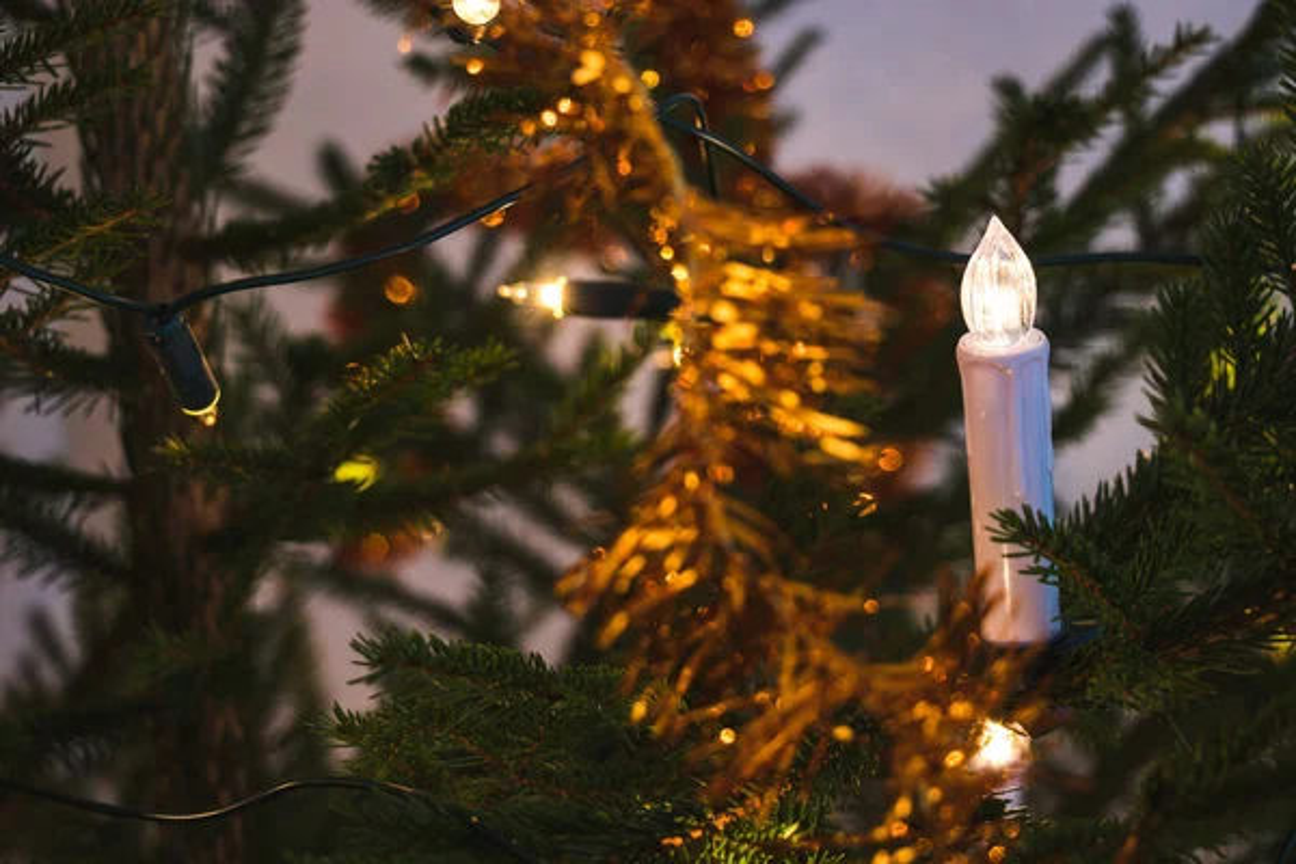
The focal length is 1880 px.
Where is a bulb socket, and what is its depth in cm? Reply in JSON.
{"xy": [616, 299], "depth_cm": 54.2}
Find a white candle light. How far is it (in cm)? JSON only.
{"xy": [1005, 430], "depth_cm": 47.7}
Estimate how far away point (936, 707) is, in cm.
45.5
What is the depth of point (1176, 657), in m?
0.461
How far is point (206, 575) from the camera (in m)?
0.695
